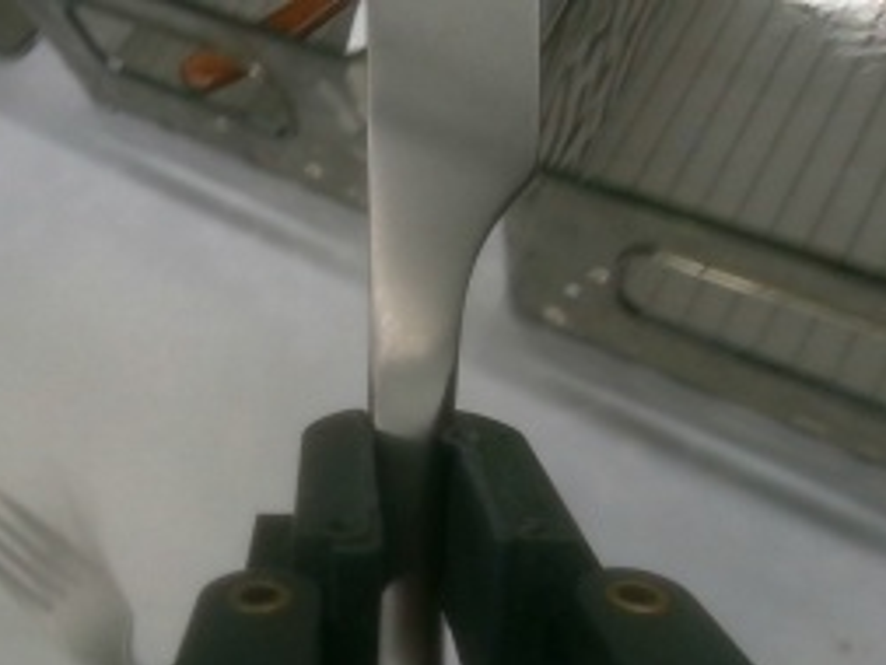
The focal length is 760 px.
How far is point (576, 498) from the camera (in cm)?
21.0
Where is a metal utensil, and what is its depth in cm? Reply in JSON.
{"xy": [457, 47], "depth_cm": 8.4}
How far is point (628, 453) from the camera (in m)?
0.21
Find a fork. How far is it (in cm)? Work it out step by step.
Position in the image: (47, 568)
Edges: (37, 610), (96, 549)
Span in pixels = √((96 − 37)² + (610 − 549)²) = 85 px
Physical span ≈ 2.6 cm
Depth = focal length × physical span ÷ span in pixels = 760 × 2.6 ÷ 85 = 23.2 cm
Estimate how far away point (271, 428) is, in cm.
23.7
